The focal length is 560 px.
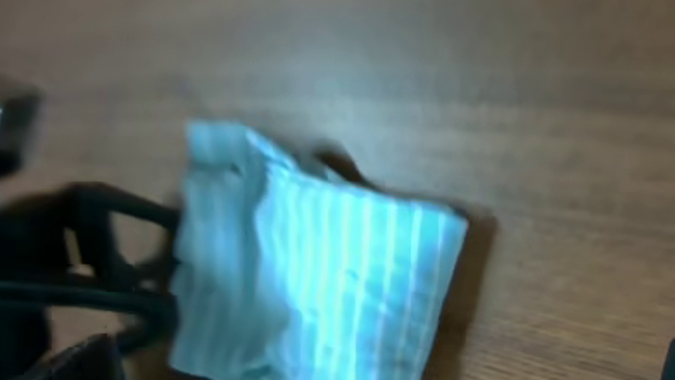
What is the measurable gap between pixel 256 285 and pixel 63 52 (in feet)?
0.91

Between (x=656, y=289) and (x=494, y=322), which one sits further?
(x=494, y=322)

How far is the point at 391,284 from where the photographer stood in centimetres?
23.8

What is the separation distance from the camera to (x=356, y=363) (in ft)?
0.79

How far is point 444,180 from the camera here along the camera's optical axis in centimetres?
24.8

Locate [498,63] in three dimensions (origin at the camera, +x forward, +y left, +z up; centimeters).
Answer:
(23.6, -7.0, 5.6)

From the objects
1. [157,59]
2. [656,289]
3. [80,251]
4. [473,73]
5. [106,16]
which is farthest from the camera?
[106,16]

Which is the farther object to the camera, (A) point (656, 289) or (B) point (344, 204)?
(B) point (344, 204)

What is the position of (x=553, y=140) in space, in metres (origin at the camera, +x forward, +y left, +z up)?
(0.220, -0.089, 0.020)

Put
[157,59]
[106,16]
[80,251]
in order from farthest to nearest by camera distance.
1. [106,16]
2. [157,59]
3. [80,251]

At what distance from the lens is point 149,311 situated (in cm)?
23.2

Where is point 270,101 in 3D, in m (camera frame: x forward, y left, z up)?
(0.314, 0.036, 0.049)

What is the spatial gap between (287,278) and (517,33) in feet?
0.50

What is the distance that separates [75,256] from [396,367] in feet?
0.61

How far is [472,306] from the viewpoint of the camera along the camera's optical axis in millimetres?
237

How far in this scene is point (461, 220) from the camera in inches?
9.22

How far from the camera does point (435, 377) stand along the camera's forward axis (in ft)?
0.80

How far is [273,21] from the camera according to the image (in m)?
0.32

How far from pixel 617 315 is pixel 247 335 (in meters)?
0.17

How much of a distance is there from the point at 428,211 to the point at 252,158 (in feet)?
0.32

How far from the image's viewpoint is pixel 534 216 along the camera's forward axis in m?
0.22

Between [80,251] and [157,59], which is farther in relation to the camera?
[157,59]

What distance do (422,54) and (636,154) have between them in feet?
0.35
